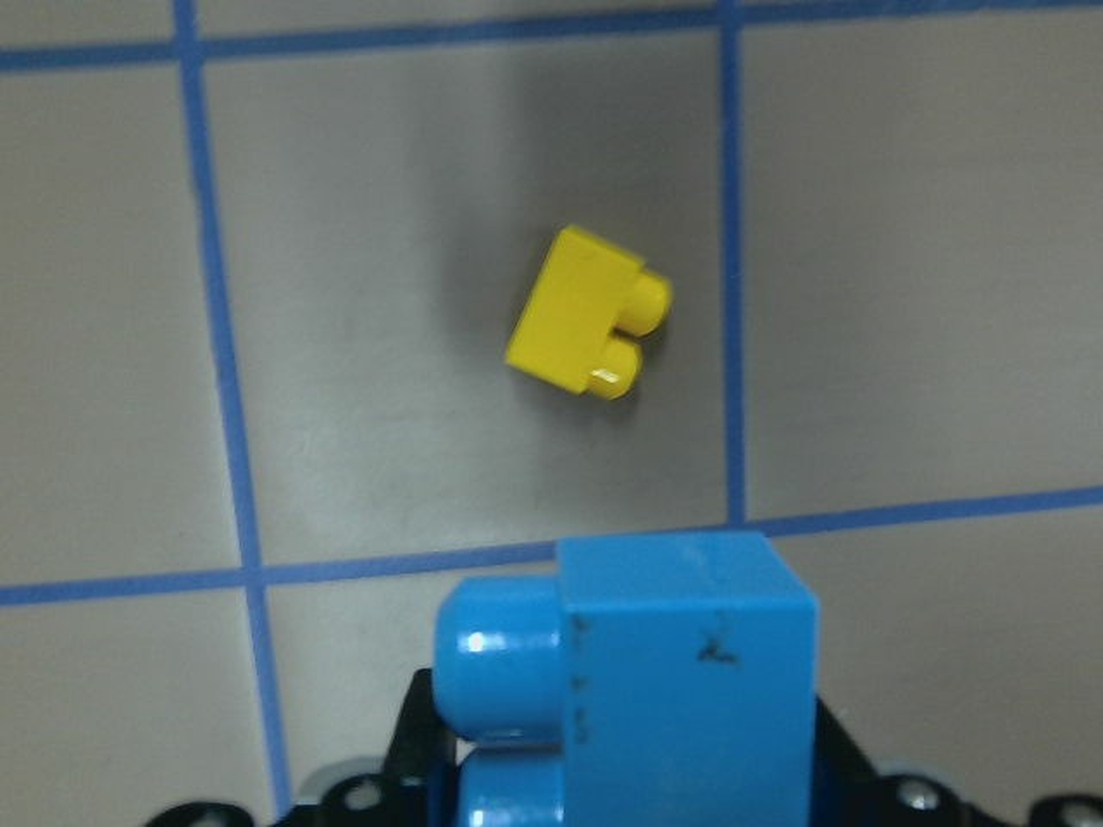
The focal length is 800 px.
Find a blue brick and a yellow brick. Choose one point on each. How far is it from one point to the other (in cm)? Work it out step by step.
Blue brick: at (671, 672), depth: about 11.5 cm
Yellow brick: at (586, 314), depth: about 34.6 cm
Offset in the image plane: about 8.1 cm
Depth offset = 34.6 - 11.5 = 23.1 cm
Distance = sqrt(offset in the image plane^2 + depth offset^2) = sqrt(8.1^2 + 23.1^2) = 24.5 cm
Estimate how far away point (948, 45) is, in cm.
36.6
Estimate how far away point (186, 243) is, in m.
0.359
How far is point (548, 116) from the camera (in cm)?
36.0
